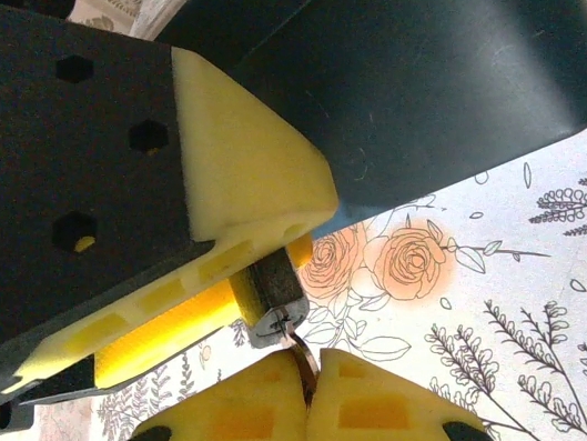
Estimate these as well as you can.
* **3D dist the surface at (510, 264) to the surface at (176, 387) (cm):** 18.6
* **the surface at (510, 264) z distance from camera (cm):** 12.6
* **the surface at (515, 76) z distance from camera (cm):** 7.4
